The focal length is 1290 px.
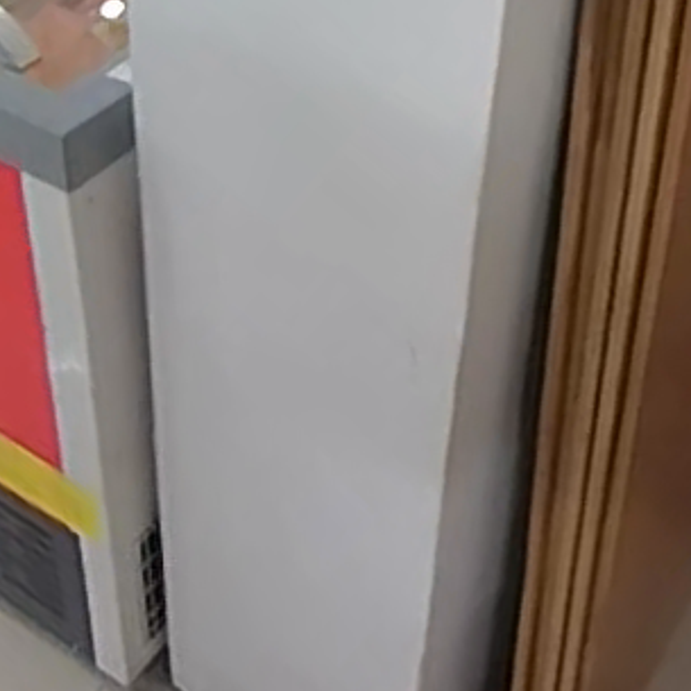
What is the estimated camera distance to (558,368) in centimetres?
111.1

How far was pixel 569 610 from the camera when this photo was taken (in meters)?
1.309

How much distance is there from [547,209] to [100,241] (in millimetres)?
428

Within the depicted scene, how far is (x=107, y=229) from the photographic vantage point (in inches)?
46.21

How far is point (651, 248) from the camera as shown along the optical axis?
3.312 feet

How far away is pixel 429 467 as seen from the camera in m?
1.205

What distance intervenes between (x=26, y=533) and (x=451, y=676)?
1.702ft

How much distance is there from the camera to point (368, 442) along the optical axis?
1.245 meters

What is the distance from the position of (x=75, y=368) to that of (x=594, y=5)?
2.125 ft

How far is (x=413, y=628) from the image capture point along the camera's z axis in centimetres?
132.1

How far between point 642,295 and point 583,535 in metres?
0.288

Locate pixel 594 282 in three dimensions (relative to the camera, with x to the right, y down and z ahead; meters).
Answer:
(0.196, -0.052, 1.037)

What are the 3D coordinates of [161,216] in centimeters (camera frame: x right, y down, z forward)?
(-17.0, -12.0, 118.6)

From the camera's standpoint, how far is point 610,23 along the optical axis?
88.3 centimetres

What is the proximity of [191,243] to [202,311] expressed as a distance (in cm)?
7.6

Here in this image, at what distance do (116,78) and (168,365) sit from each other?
0.329 meters

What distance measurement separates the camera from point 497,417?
1151mm

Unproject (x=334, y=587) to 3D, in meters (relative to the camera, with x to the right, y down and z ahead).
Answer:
(-0.013, 0.243, 1.367)
